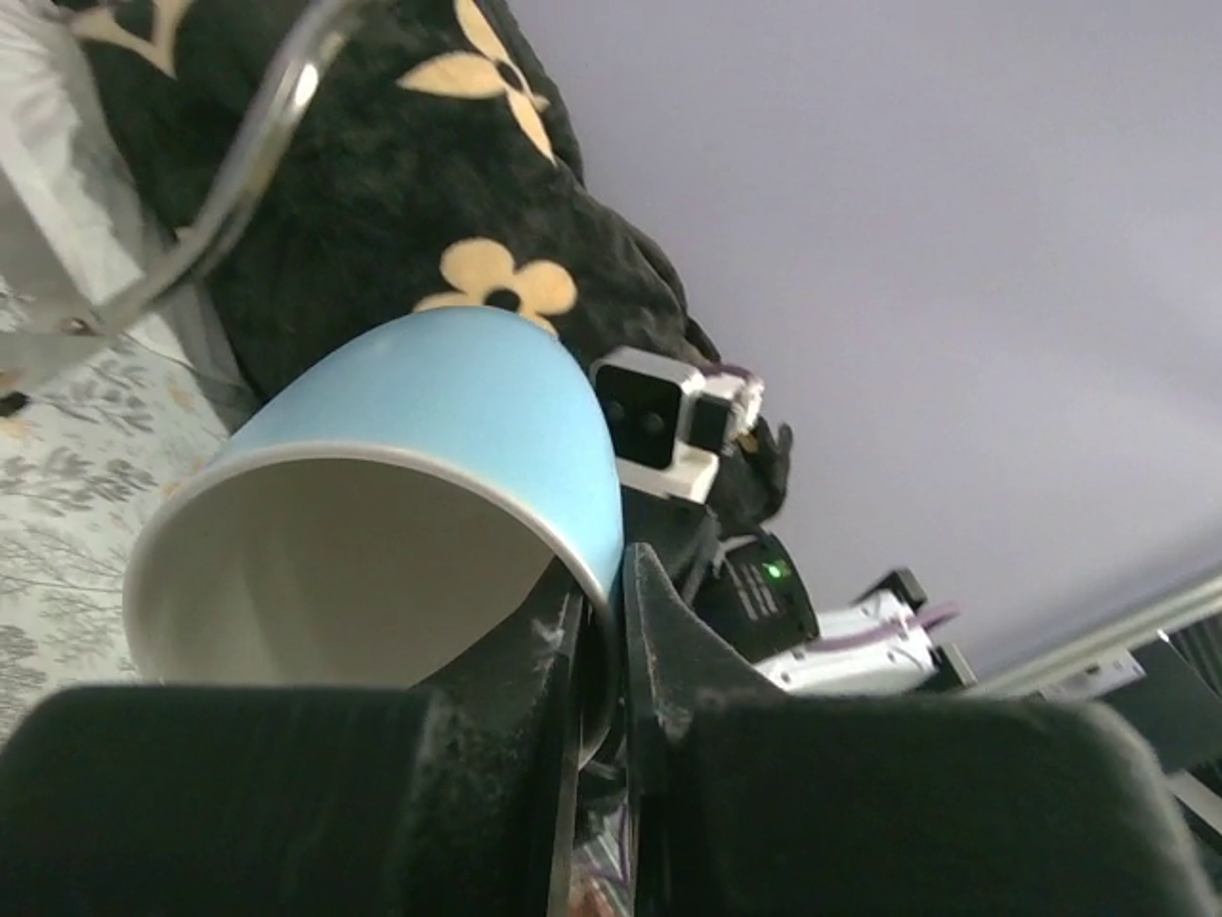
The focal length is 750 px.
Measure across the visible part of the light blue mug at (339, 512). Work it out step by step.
Actual size ≈ 8.1 cm
Opposite edges: (134, 552), (613, 461)
Apparent size = √((613 − 134)² + (552 − 461)²) = 488 px
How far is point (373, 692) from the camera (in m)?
0.04
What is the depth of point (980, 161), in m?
0.73
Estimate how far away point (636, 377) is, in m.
0.30
